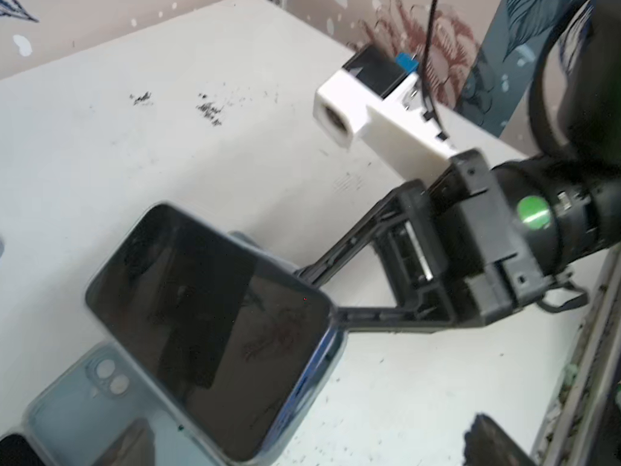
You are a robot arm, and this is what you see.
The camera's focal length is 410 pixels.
[request] whats the distance gripper tips -> the blue phone at column 84, row 411
A rough figure will do. Tell me briefly.
[reply] Estimated at 12 inches.
